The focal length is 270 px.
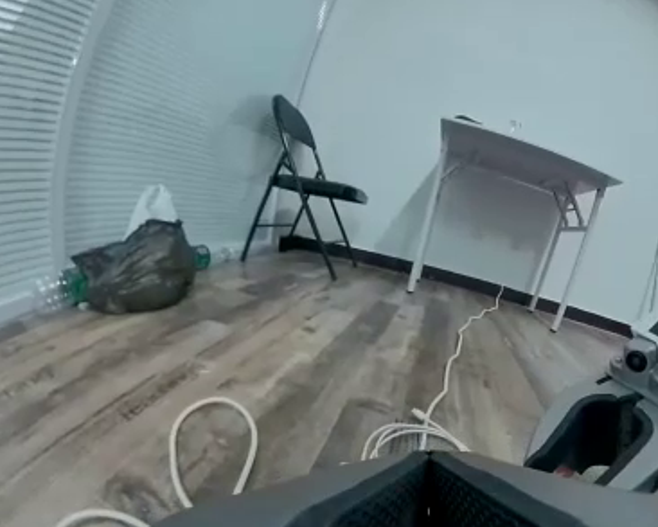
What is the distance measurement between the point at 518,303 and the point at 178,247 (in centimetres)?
173.6

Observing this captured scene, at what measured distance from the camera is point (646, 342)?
10.3cm

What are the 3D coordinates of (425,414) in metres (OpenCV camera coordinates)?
(0.148, 0.252, 0.385)

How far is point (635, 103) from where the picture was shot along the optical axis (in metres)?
0.97

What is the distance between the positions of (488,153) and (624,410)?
1.34 m

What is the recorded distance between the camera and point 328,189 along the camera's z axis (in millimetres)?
1233

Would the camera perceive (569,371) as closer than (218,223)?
Yes

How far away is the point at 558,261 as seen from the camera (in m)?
1.30

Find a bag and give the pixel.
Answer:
(133, 268)

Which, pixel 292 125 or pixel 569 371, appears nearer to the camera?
pixel 569 371

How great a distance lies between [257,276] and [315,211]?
2.852ft

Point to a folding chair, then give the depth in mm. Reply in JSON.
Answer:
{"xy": [302, 180], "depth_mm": 1265}

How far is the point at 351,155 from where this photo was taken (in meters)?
1.68

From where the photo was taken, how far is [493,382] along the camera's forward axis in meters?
0.49

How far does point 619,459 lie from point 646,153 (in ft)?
7.21

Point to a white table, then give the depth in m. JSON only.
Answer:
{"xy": [525, 177], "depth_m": 1.228}

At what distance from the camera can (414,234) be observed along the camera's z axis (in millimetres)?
1637

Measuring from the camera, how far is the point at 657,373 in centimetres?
8.6

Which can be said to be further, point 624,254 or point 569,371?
point 624,254

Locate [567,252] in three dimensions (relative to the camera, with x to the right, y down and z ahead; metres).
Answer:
(1.443, -0.139, 1.272)
